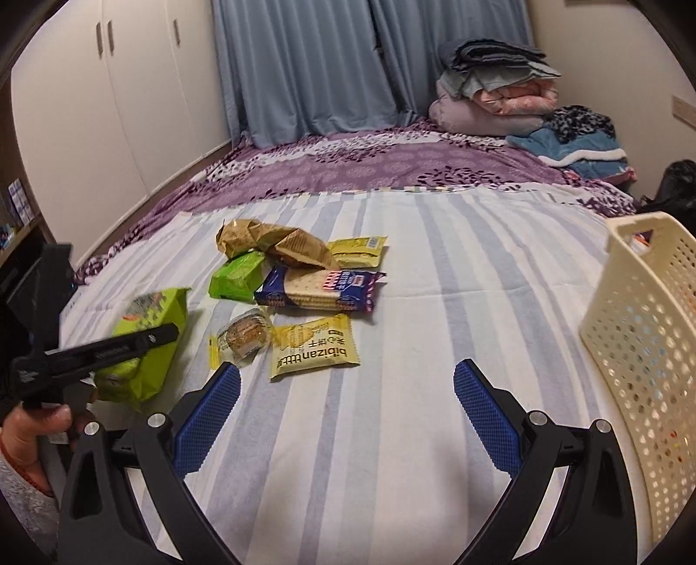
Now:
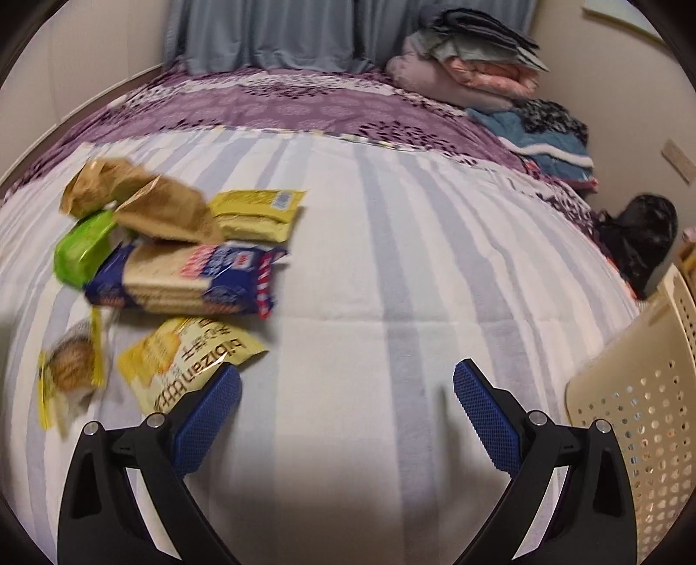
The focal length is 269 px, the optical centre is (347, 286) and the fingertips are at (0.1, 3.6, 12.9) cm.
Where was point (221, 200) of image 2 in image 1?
[332, 245]
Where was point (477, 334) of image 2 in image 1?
[503, 296]
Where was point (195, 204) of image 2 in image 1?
[320, 245]
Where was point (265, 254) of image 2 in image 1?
[371, 276]
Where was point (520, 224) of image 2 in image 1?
[542, 226]
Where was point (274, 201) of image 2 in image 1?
[367, 243]
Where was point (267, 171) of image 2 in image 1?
[357, 224]
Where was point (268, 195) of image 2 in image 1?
[363, 240]
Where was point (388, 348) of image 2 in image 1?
[448, 324]
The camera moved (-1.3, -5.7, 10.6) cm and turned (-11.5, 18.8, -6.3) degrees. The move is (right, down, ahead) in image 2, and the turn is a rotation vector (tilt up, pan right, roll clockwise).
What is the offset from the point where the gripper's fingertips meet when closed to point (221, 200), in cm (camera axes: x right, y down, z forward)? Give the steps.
Match in image 1: (332, 245)
Lens distortion: too large to triangulate
Estimated depth ≈ 18.5 cm
Right of the camera ≈ -9.8 cm
Down from the camera ≈ -6.7 cm
From the fingertips = (right, down, depth) − fingertips = (-9.8, -6.7, 18.5) − (0.1, 3.6, 12.9) = (-9.9, -10.3, 5.6) cm
Between the fingers? no
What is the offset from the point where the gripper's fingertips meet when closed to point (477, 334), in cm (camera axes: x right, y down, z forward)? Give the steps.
Match in image 1: (503, 296)
Lens distortion: significant, but it mostly cancels in the depth
With the camera's turn undone = (503, 296) rotated by (11.5, -18.8, 6.3) degrees = (402, 254)
Disparity in y = 254 − 334 = -80 px
Pixels from centre = 254 − 286 = -32 px
Depth = (focal length × move down − pixels from centre × move ahead) ÷ disparity = (269 × (-5.7) − (-32) × 10.6) ÷ (-80) = (-1533.3 − (-339.2)) ÷ (-80) = -1194.1 ÷ (-80) = 14.9 cm
Right of the camera ≈ 8.0 cm
Down from the camera ≈ 2.9 cm
From the fingertips = (right, down, depth) − fingertips = (8.0, 2.9, 14.9) − (0.1, 3.6, 12.9) = (7.9, -0.7, 2.0) cm
Between the fingers? no
